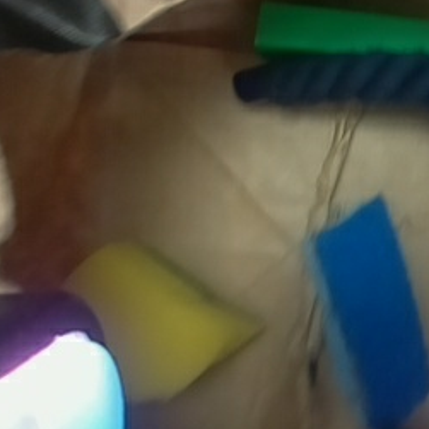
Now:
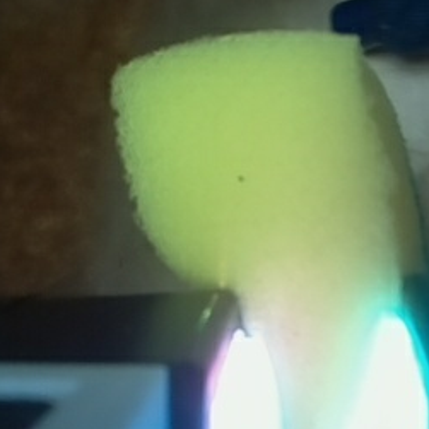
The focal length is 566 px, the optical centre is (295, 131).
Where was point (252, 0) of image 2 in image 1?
[168, 119]
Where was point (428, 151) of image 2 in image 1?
[309, 197]
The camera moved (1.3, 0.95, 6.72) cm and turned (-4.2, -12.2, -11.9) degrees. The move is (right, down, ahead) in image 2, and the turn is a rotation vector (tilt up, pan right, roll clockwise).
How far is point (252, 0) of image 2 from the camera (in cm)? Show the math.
Match in image 1: (168, 119)
Lens distortion: small
Corrected for the turn = (168, 119) rotated by (4.2, 12.2, 11.9) degrees = (299, 65)
Shift in y = 65 - 0 = 65 px
Pixels from centre = 65 - 131 = -66 px
Depth = (focal length × move down - pixels from centre × move ahead) / shift = (566 × 0.95 - (-66) × 6.72) / 65 = (537.7 - (-443.52)) / 65 = 981.22 / 65 = 15.1 cm
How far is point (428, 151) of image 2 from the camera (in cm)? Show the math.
Match in image 1: (309, 197)
Lens distortion: small
Corrected for the turn = (309, 197) rotated by (4.2, 12.2, 11.9) degrees = (421, 171)
Shift in y = 171 - 151 = 20 px
Pixels from centre = 171 - 131 = 40 px
Depth = (focal length × move down - pixels from centre × move ahead) / shift = (566 × 0.95 - 40 × 6.72) / 20 = (537.7 - 268.8) / 20 = 268.9 / 20 = 13.4 cm
